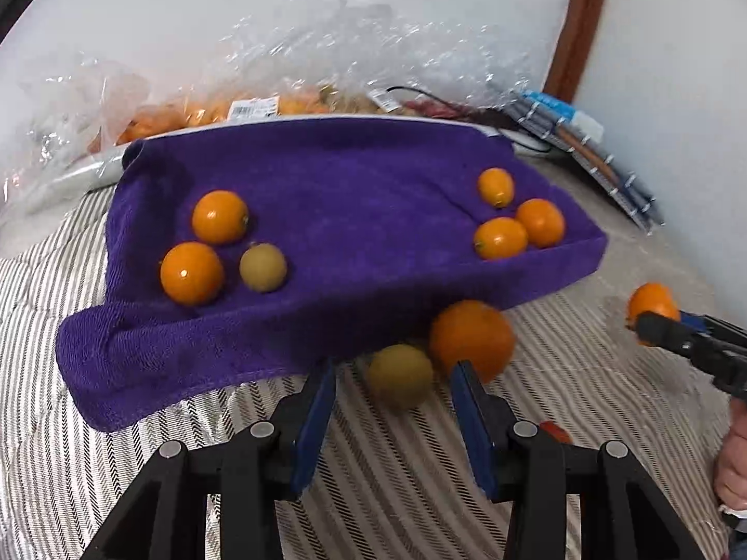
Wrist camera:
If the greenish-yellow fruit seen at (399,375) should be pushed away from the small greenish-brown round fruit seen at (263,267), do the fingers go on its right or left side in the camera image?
Left.
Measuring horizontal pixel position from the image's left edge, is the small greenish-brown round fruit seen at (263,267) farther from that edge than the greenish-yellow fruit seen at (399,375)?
No.
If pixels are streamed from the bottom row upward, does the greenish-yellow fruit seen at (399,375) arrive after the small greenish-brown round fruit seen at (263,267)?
No.
